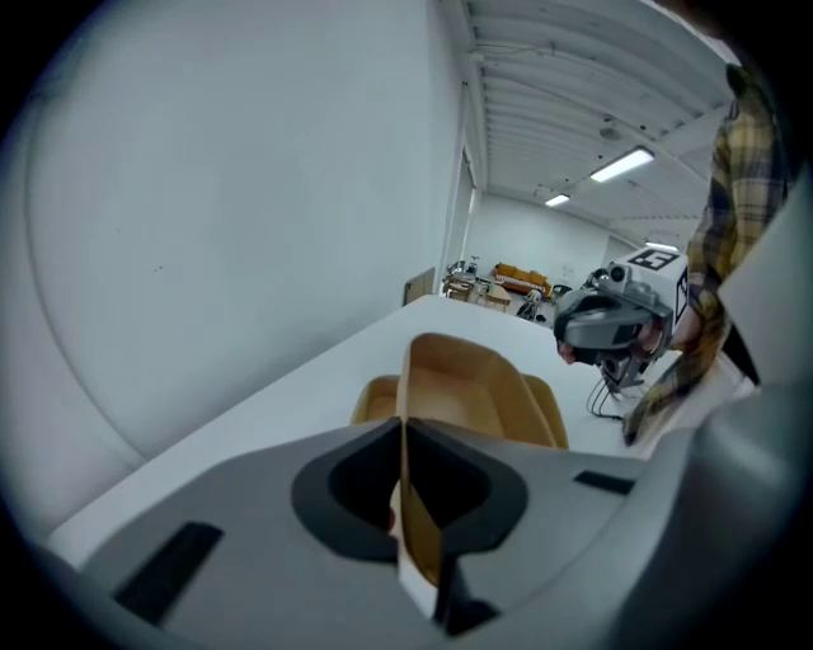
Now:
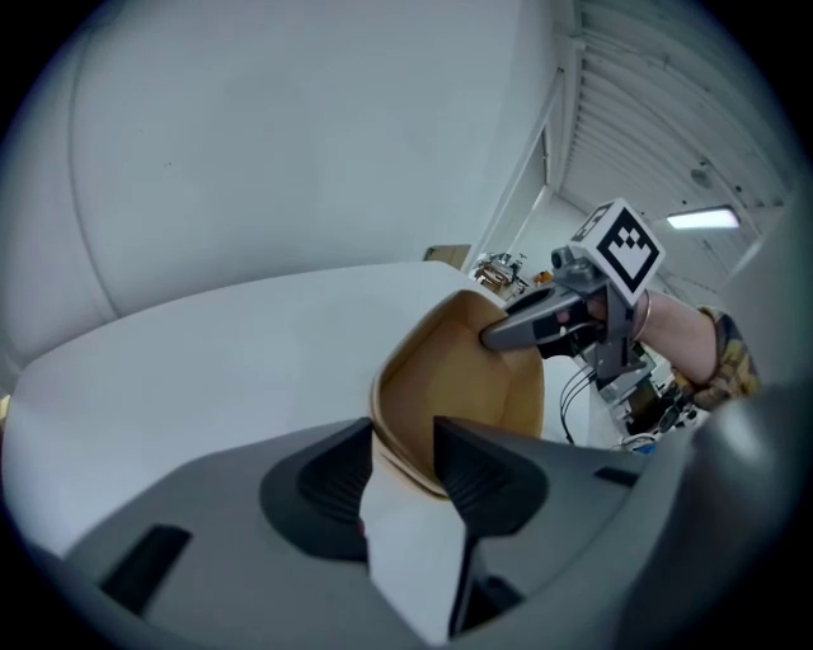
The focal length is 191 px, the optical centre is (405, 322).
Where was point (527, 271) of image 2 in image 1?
[483, 269]
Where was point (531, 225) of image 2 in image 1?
[472, 227]
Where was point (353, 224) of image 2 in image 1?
[347, 286]
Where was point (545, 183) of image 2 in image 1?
[473, 186]
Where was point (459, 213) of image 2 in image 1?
[420, 244]
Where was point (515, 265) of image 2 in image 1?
[471, 268]
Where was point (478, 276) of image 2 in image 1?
[446, 291]
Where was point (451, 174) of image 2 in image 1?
[408, 213]
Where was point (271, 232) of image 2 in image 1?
[281, 318]
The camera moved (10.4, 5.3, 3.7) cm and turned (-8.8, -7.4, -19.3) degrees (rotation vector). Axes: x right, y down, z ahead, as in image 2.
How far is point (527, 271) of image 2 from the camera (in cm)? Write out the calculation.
In image 1: (483, 269)
Lens distortion: too large to triangulate
Estimated depth ~ 431.0 cm
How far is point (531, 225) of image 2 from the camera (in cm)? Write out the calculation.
In image 1: (472, 227)
Lens distortion: too large to triangulate
Estimated depth ~ 388.3 cm
